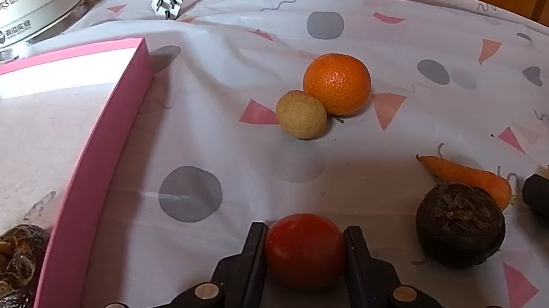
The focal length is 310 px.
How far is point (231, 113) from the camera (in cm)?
17.1
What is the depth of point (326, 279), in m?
0.101
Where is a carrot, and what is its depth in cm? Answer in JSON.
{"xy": [451, 172], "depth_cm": 15.4}
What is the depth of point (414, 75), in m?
0.232
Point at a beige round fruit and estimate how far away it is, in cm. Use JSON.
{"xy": [302, 115], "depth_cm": 15.6}
